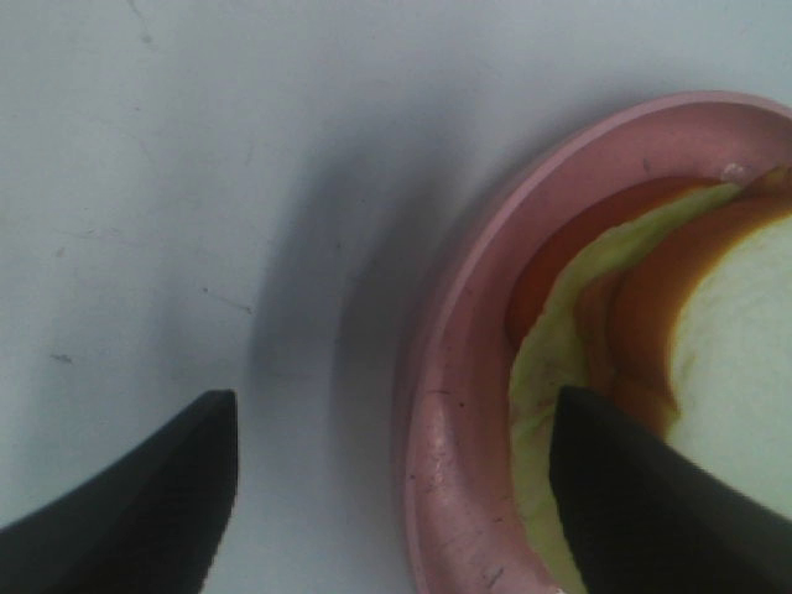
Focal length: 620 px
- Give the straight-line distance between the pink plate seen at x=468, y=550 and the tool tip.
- about 9.6 cm
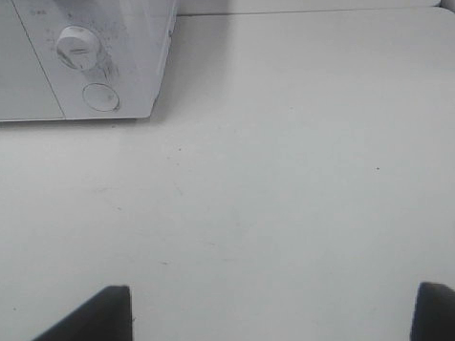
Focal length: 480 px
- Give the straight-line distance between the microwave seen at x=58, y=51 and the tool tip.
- about 40.7 cm
